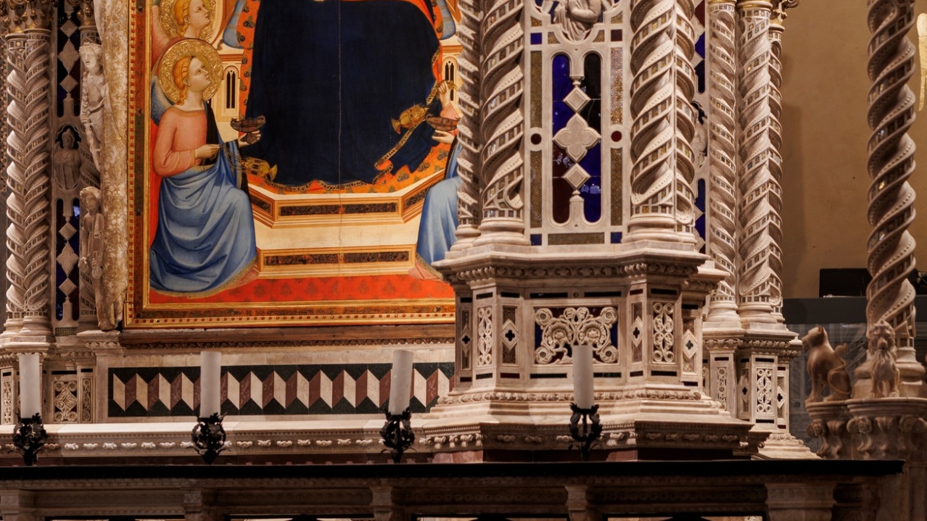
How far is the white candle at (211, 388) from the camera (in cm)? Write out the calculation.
Edge pixels: (210, 351), (209, 416)
True span ≈ 30.3 cm
Apparent span = √((210 − 209)² + (416 − 351)²) = 65 px
Focal length ≈ 2230 px
Depth = focal length × true span / apparent span = 2230 × 30.3 / 65 = 1039.5 cm
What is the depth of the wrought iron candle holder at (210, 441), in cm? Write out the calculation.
Edge pixels: (212, 414), (211, 463)
True span ≈ 21.9 cm
Apparent span = √((212 − 211)² + (463 − 414)²) = 49 px
Depth = focal length × true span / apparent span = 2230 × 21.9 / 49 = 996.7 cm
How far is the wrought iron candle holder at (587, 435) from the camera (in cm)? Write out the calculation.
Edge pixels: (588, 408), (585, 461)
True span ≈ 22.4 cm
Apparent span = √((588 − 585)² + (461 − 408)²) = 53 px
Depth = focal length × true span / apparent span = 2230 × 22.4 / 53 = 942.5 cm
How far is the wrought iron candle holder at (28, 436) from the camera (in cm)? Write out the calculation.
Edge pixels: (32, 415), (32, 465)
True span ≈ 23.3 cm
Apparent span = 465 − 415 = 50 px
Depth = focal length × true span / apparent span = 2230 × 23.3 / 50 = 1039.2 cm
